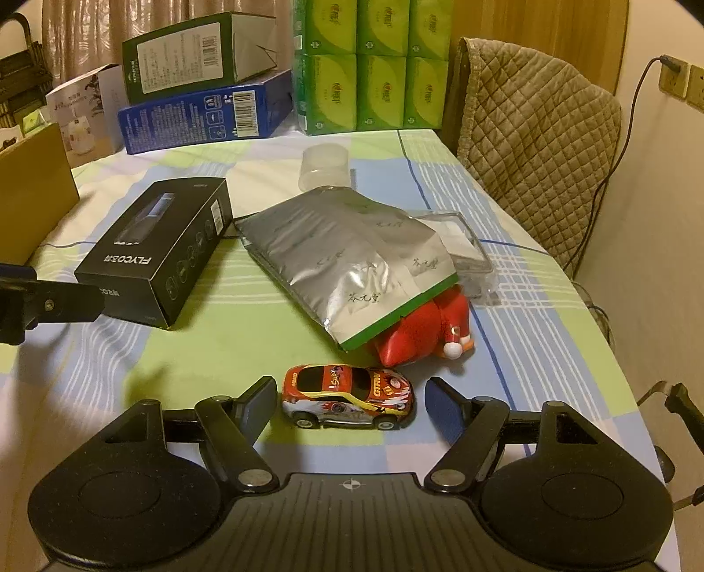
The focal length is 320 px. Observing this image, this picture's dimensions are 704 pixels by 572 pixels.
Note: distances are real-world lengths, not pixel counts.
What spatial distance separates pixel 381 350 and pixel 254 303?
0.10 metres

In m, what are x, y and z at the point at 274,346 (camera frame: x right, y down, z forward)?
(-0.046, 0.025, 0.190)

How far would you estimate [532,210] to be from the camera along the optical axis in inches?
24.89

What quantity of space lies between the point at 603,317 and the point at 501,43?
642 millimetres

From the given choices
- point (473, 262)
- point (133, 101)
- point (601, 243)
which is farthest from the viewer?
point (601, 243)

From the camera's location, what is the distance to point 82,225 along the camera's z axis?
0.29 metres

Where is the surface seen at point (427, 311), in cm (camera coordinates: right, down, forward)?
(3.7, 0.4, 15.9)

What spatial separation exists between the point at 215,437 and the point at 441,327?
127 mm

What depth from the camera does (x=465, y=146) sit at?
0.55 meters

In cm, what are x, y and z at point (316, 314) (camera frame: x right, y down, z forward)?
(-1.6, 0.5, 14.9)

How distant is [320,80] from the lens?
1.299 feet

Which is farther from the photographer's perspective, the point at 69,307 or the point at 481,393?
the point at 481,393

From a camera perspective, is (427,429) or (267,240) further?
(267,240)

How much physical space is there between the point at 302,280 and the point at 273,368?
2.13 inches

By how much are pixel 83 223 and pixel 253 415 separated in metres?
0.37

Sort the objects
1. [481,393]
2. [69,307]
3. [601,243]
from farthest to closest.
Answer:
[601,243] → [481,393] → [69,307]

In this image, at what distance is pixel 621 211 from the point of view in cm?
54.1

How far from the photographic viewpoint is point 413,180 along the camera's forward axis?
1.137ft

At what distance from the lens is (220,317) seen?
0.20m

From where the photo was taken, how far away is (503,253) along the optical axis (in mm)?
262

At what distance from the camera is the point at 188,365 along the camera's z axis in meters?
0.18

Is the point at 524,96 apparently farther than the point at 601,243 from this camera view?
No

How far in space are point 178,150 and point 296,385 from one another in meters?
0.47
